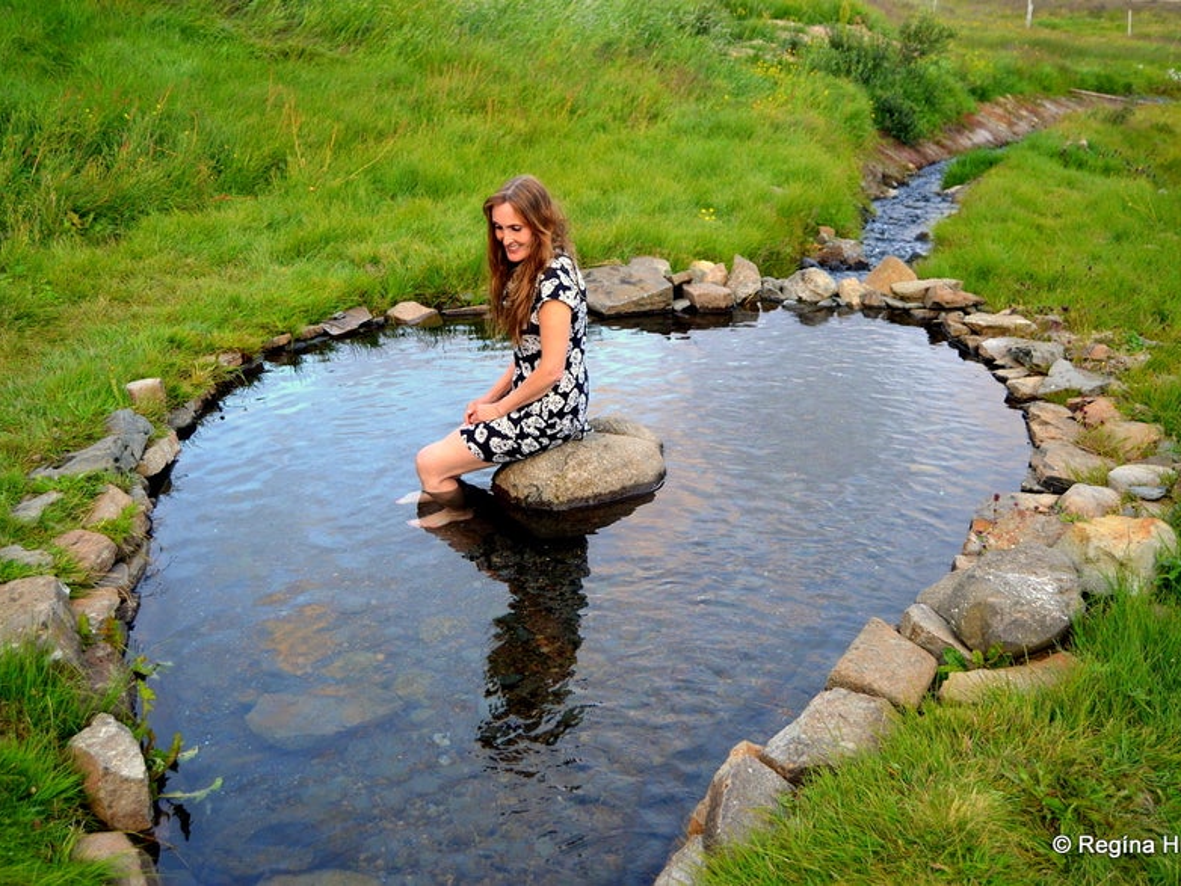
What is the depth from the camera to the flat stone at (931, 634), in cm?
465.2
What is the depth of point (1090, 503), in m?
5.922
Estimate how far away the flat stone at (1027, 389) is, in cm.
850.0
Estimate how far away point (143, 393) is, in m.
7.543
